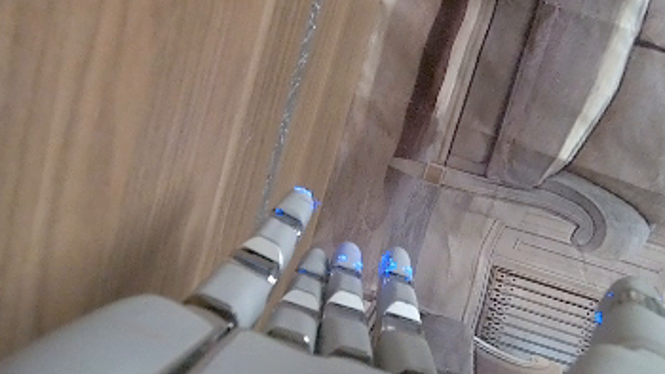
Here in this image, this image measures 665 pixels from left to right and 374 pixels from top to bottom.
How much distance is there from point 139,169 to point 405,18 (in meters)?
0.46

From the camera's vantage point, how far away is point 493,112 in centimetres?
51.5

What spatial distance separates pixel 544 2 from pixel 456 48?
11.0cm

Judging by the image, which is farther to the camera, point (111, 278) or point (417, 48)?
point (417, 48)

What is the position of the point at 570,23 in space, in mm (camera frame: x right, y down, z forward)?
(281, -176, 497)

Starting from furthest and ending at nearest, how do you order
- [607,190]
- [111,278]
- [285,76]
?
[607,190] > [285,76] > [111,278]

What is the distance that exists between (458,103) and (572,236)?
0.784 ft

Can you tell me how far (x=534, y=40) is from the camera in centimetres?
50.7

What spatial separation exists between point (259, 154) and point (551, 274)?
463 mm

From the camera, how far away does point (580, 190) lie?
1.712ft

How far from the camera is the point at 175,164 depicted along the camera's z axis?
0.20m

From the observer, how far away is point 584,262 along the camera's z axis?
21.80 inches

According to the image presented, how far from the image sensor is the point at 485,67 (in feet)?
1.71

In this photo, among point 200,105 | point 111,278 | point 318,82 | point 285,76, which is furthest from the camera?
point 318,82

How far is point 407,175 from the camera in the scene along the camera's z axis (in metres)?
0.55

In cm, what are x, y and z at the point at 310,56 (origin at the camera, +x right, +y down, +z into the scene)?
(-1.4, -9.0, 35.1)

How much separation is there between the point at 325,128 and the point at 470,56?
20.4 cm

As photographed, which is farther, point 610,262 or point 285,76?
point 610,262

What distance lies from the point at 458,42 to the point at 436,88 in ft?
0.19

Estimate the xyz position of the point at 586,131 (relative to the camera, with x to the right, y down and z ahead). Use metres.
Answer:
(0.308, -0.062, 0.492)

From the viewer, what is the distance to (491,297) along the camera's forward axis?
0.57m

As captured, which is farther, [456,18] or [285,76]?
[456,18]

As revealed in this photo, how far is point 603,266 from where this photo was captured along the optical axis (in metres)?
0.55
